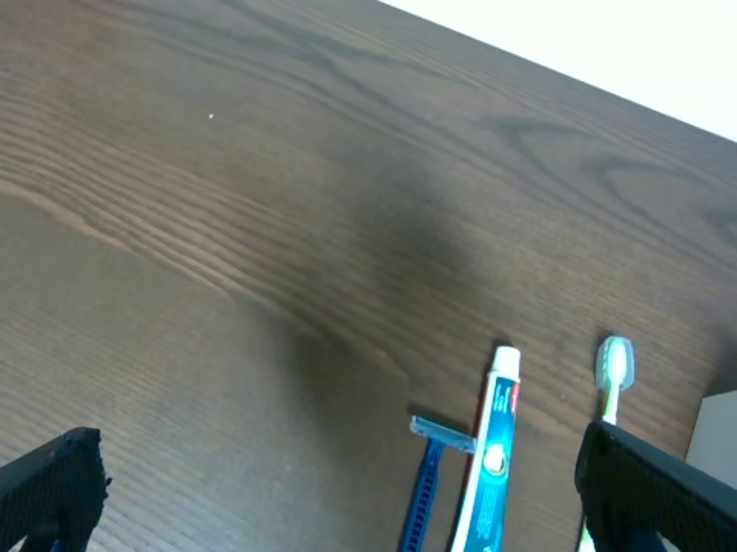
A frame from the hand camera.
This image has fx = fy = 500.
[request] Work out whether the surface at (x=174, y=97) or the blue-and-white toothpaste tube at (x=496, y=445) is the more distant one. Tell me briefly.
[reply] Probably the surface at (x=174, y=97).
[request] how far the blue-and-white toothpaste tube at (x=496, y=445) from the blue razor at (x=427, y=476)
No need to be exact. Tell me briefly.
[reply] Roughly 2 in.
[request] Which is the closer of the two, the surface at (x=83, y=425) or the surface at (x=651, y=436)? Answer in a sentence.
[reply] Pretty sure it's the surface at (x=83, y=425).
